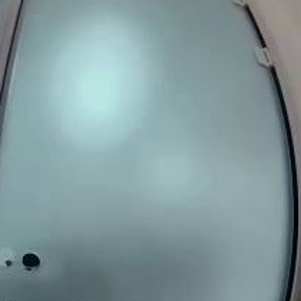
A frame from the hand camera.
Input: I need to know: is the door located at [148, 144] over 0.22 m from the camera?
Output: Yes
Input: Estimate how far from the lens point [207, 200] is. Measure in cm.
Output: The camera is 55.3 cm from point [207, 200].
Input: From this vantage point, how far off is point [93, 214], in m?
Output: Approximately 0.449 m.
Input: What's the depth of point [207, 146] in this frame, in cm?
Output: 60.2 cm.
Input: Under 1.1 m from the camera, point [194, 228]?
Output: Yes
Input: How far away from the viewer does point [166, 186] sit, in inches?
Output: It's about 20.8 in away.
